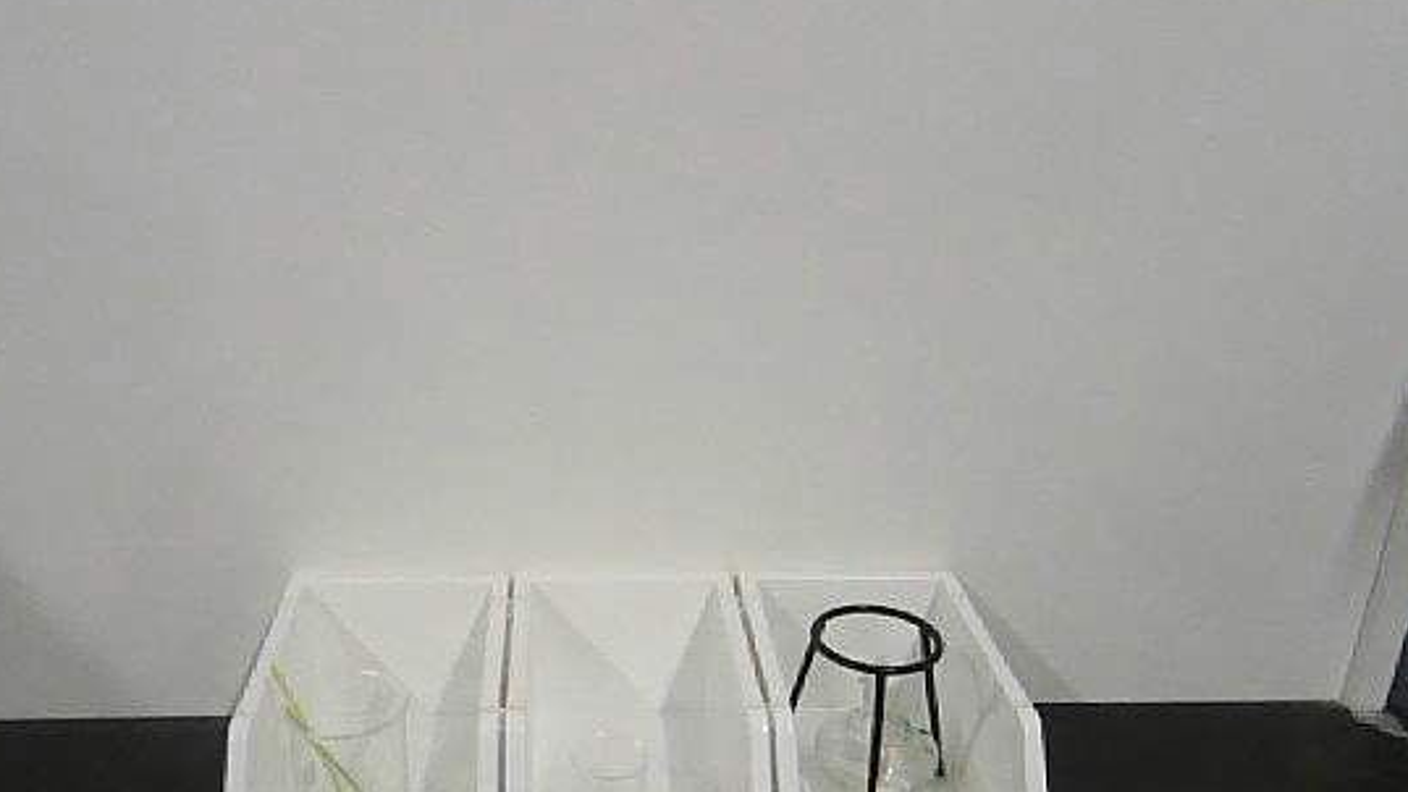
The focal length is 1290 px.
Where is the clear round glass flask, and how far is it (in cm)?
(905, 769), 88.5 cm
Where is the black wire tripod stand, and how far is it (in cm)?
(816, 646), 91.7 cm
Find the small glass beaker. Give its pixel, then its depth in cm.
(609, 769), 88.0 cm
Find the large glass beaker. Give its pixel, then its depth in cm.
(339, 730), 93.2 cm
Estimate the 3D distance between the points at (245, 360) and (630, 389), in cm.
25.3
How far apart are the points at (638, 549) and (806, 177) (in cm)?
27.4
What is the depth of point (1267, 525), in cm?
91.2
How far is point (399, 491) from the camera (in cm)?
88.3
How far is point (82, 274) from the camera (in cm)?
82.7
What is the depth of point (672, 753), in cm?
90.6
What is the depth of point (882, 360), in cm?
85.4
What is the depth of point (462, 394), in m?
0.86
